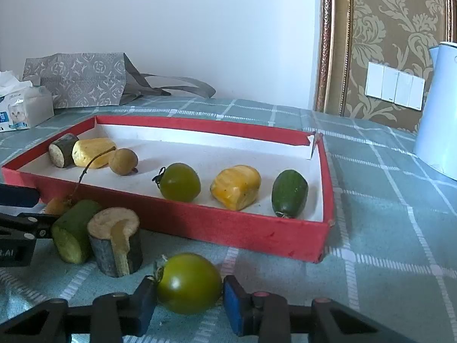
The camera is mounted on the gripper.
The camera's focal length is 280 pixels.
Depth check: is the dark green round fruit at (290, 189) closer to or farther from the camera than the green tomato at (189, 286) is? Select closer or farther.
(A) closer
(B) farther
B
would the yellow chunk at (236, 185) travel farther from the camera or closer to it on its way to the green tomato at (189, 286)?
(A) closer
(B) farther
A
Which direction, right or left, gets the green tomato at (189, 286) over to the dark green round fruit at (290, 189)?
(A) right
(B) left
A
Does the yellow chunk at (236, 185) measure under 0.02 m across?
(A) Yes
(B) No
B
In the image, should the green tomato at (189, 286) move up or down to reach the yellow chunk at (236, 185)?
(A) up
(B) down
A
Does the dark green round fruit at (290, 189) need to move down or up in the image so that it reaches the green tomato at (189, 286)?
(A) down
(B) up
A
